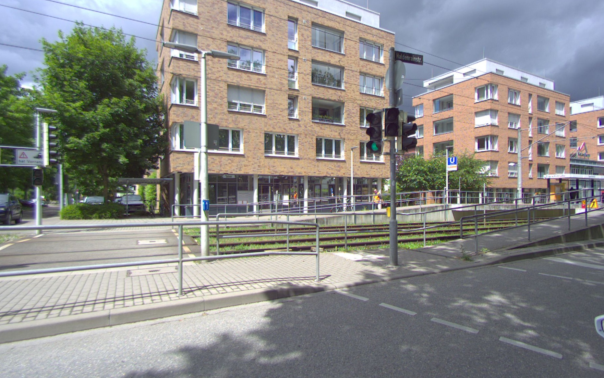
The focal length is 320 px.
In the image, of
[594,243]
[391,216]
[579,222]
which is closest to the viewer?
[391,216]

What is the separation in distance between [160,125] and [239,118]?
19.9 feet

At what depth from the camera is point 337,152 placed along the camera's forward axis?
25850 mm

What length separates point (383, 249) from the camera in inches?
314

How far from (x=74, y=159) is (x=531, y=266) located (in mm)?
21688

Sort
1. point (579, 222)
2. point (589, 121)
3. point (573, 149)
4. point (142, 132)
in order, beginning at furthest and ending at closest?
point (589, 121), point (573, 149), point (142, 132), point (579, 222)

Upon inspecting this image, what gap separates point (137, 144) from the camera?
61.5 feet

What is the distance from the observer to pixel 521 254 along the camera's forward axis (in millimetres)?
7769

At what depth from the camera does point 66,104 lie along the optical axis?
54.1 ft

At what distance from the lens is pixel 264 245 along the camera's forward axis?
29.3 feet

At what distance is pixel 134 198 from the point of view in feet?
79.3

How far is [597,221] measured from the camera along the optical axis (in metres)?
11.0

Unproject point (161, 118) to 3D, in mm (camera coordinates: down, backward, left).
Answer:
(-4884, -22996, 10129)

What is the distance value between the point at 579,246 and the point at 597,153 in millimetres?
60895

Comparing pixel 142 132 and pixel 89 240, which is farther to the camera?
pixel 142 132

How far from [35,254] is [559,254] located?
12.2 meters

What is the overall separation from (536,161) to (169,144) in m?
45.8

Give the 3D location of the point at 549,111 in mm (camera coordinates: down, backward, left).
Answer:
(-9776, -42383, -32685)

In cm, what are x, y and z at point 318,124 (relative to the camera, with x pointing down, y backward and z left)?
(-479, -2467, -129)

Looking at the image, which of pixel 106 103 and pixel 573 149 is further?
pixel 573 149

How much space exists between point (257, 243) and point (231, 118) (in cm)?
1373

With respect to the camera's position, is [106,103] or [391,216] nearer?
[391,216]

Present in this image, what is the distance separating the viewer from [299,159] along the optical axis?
23807 millimetres
